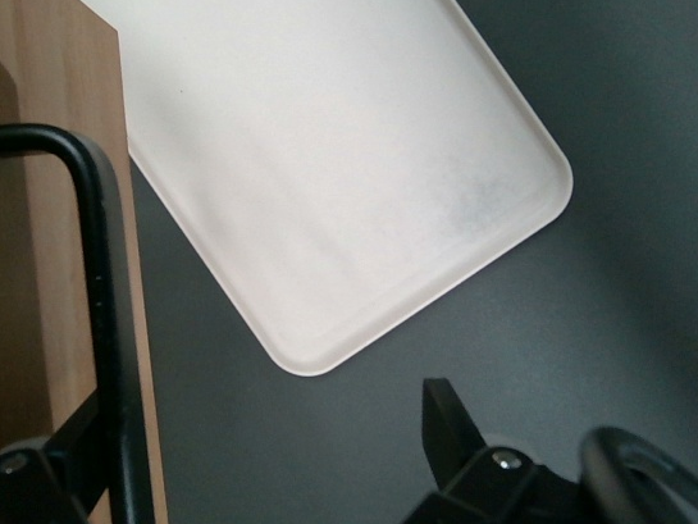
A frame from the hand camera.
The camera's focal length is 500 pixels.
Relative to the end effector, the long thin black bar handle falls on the left.
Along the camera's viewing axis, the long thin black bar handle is 13.0 cm out.
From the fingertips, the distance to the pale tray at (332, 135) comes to 25.7 cm.
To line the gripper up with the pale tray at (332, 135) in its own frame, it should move 3.1 cm right and 8.7 cm up.
